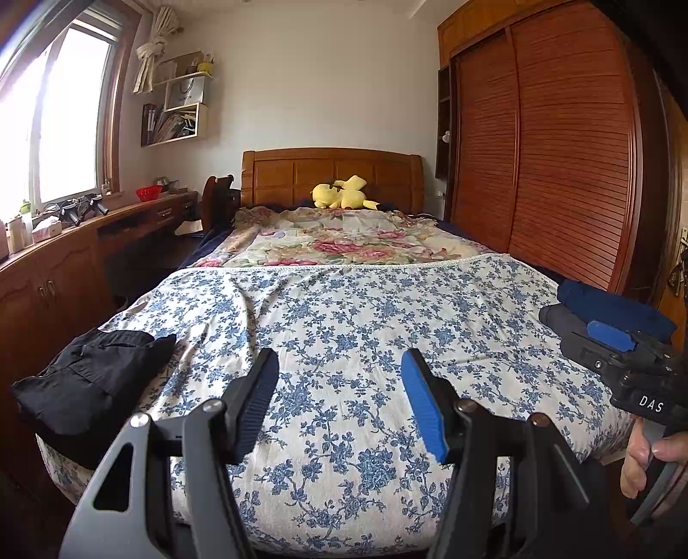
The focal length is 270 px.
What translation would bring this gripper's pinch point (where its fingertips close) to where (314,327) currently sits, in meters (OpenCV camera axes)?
(-0.061, 0.062, 0.472)

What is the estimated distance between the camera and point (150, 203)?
127.4 centimetres

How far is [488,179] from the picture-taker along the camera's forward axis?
130.5cm

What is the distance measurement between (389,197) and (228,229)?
50.01 inches

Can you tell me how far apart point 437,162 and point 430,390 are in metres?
2.391

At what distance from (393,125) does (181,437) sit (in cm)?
235.4

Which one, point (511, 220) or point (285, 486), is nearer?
point (285, 486)

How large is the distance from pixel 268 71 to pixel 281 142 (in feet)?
2.269

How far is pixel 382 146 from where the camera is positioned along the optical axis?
1.966m

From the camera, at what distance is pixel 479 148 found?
133.8 centimetres

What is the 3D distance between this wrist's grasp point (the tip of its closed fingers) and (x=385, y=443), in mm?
257

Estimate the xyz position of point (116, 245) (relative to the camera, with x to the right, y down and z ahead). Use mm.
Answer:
(-1130, -200, 954)

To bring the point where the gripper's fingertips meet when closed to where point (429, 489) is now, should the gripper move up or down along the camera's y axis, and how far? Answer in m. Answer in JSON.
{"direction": "down", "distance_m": 0.210}

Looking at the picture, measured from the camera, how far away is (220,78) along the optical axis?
1531 mm

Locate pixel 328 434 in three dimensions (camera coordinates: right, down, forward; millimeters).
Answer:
(-18, 205, 323)

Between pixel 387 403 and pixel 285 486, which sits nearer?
pixel 285 486

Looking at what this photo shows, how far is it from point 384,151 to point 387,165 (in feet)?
0.495

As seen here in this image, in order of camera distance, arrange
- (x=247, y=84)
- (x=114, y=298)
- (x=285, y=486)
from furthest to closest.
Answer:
(x=247, y=84)
(x=114, y=298)
(x=285, y=486)

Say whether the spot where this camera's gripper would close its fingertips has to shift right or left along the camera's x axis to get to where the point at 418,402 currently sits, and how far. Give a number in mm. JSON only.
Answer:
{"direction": "right", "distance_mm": 29}

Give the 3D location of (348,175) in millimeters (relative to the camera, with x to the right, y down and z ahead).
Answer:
(54, -867, 1948)

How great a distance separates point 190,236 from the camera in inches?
59.22

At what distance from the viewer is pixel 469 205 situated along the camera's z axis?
1549mm

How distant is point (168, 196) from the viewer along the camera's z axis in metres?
1.641

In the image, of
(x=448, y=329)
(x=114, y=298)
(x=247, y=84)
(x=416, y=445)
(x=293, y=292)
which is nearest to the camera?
(x=416, y=445)

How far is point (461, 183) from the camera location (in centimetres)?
162.2

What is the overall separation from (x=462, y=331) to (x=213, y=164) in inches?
85.88

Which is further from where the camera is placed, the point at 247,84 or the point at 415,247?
the point at 247,84
